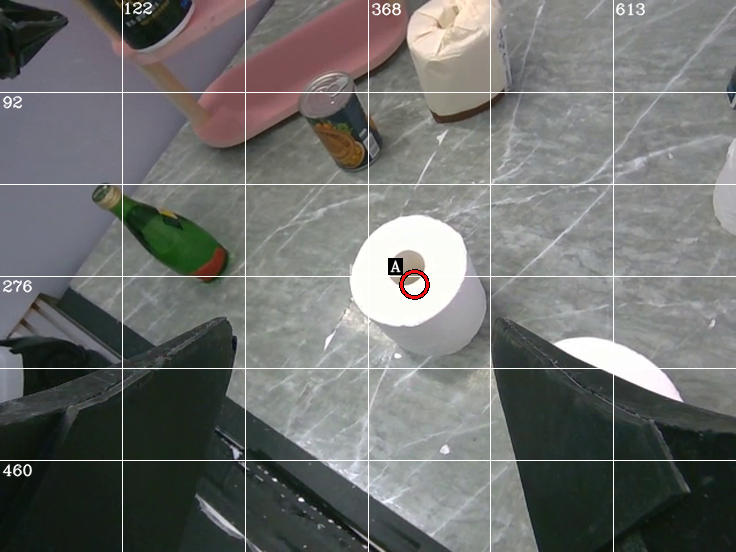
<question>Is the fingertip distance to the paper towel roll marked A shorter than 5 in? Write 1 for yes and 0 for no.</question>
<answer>0</answer>
